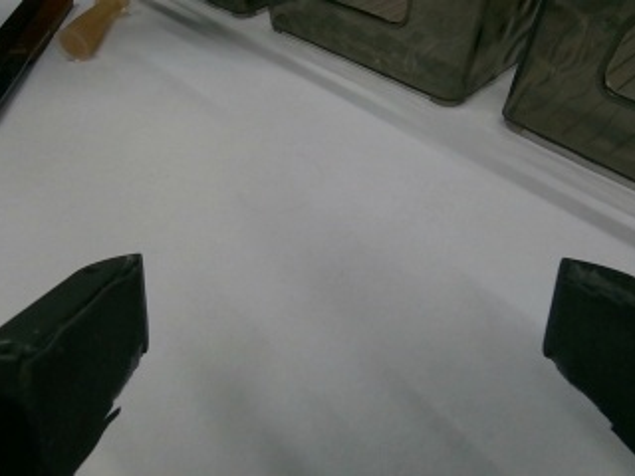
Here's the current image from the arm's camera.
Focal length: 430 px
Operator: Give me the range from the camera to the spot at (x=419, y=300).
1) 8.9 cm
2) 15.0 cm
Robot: 2
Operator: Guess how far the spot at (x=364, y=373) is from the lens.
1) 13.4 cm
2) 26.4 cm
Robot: 1
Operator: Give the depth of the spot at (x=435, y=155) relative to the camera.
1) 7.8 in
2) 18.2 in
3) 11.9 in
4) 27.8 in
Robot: 1
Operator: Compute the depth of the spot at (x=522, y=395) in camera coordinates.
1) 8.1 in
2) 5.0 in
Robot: 2
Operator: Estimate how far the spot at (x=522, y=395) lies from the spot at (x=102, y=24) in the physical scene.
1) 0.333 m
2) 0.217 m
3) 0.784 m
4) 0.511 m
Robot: 1
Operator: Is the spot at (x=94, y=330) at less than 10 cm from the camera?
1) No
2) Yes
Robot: 2
